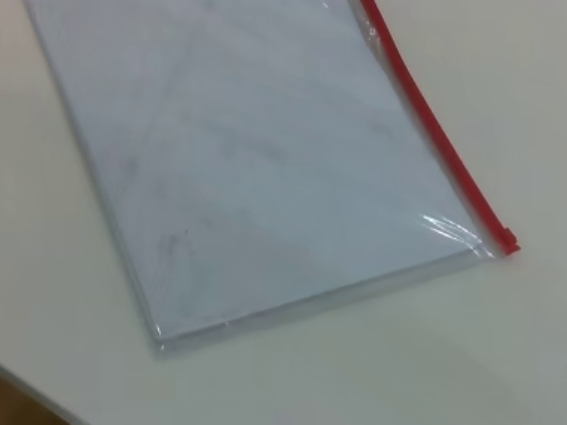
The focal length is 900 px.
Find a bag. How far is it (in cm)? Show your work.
Location: (241, 137)
Edges: (95, 184), (404, 66)
Size in the image = √((404 − 95)² + (184 − 66)²) = 331 px
True size ≈ 23.3 cm
Distance from the camera = focal length × true size ÷ size in the image = 900 × 23.3 ÷ 331 = 63.4 cm
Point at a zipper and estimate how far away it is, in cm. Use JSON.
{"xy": [427, 122], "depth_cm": 61.7}
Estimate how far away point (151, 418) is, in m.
0.494
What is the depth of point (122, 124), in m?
0.591
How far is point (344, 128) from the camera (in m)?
0.609
